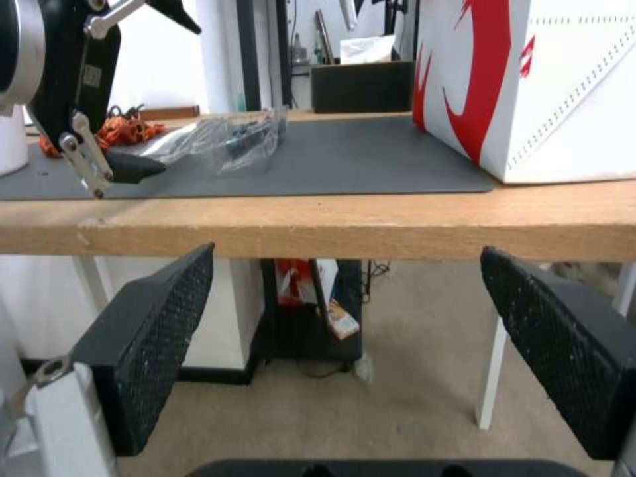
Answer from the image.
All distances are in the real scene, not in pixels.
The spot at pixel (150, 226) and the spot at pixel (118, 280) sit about 1021 millimetres from each other.
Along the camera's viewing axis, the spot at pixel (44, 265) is 1141 millimetres out.
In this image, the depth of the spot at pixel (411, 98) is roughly 700 millimetres.
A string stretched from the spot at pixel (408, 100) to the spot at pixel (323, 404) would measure 788 millimetres.
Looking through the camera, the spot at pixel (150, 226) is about 261 millimetres away.
